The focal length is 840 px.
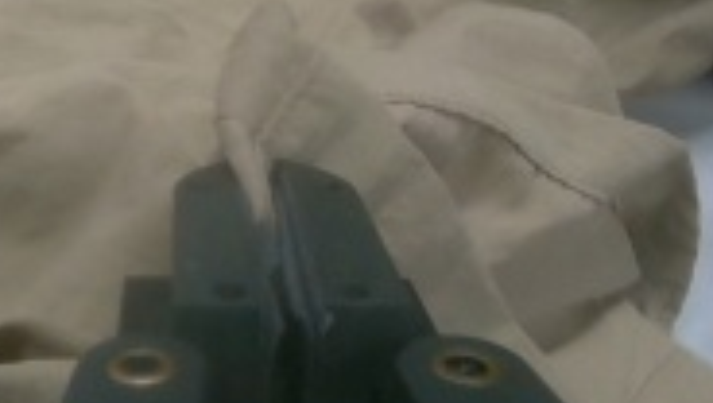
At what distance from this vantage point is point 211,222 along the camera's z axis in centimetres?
9.5

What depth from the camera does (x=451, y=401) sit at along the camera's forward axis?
0.070 meters

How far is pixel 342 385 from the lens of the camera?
0.080m

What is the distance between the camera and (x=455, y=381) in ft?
0.239

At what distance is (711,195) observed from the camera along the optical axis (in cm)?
36.4

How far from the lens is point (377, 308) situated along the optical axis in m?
0.080

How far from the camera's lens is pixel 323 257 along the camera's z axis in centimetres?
8.8
